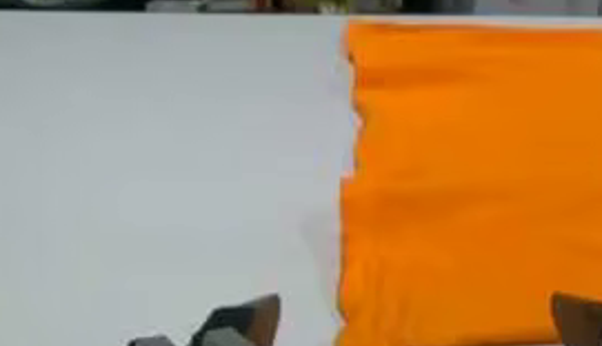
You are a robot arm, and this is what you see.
Looking at this photo, what's the depth of the surface at column 18, row 189?
=> About 42.8 centimetres.
Which is closer: the surface at column 29, row 211, the surface at column 67, row 123?
=> That's the surface at column 29, row 211.
For the surface at column 152, row 253 and the surface at column 574, row 138, which is farther from the camera?
=> the surface at column 574, row 138
Depth reading at the surface at column 409, row 231?
=> Its depth is about 35.6 centimetres.
For this image, determine the depth of the surface at column 303, row 76.
=> Its depth is about 56.6 centimetres.
Taking depth into account, what's the distance between the surface at column 29, row 211 and the surface at column 67, row 123?
=> Looks like 11.2 centimetres.
